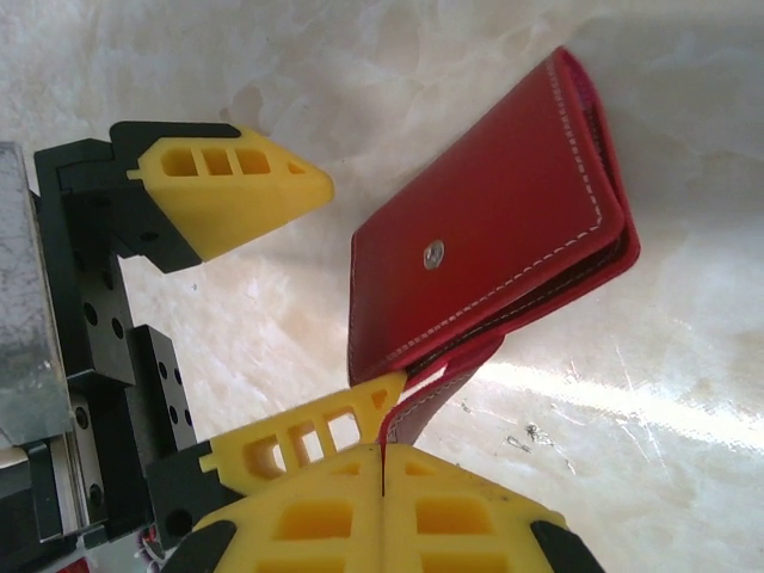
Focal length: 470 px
The real-world length of the wallet comes to approximately 4 inches.
Along the camera's viewing axis, the wallet is 5 inches out.
